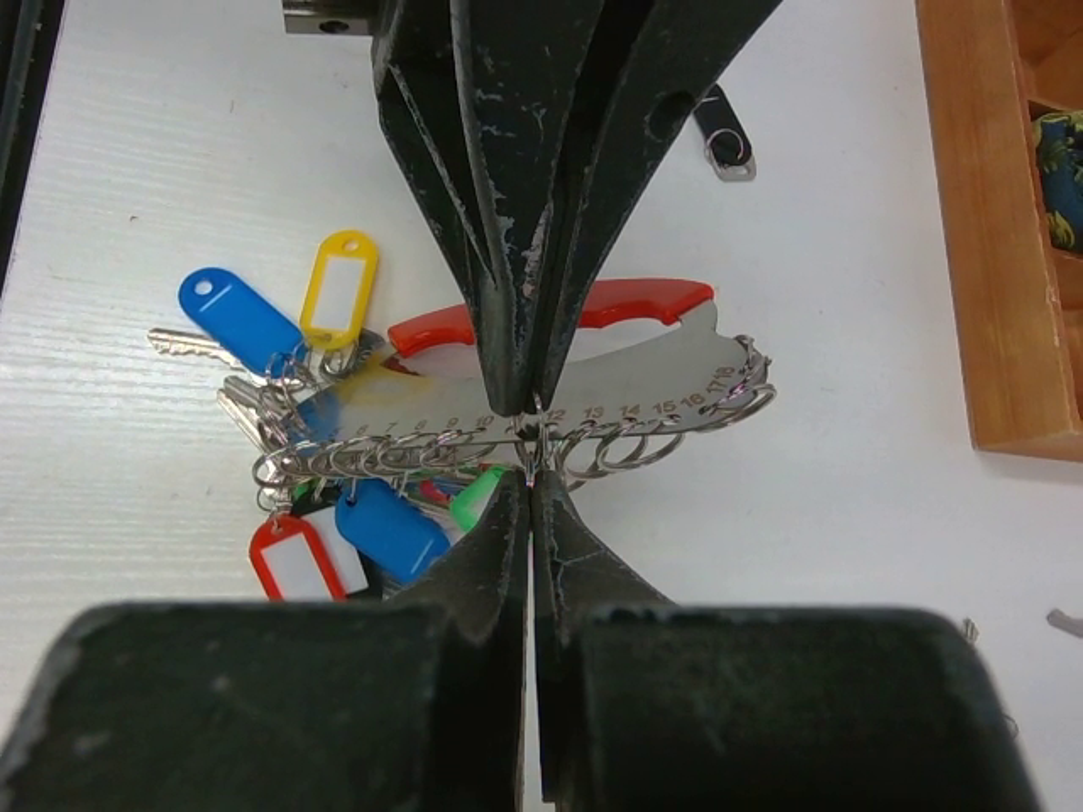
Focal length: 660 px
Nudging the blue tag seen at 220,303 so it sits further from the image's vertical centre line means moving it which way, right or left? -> Left
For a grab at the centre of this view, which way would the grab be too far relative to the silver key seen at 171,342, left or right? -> Right
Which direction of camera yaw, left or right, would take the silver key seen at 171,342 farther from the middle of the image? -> Right
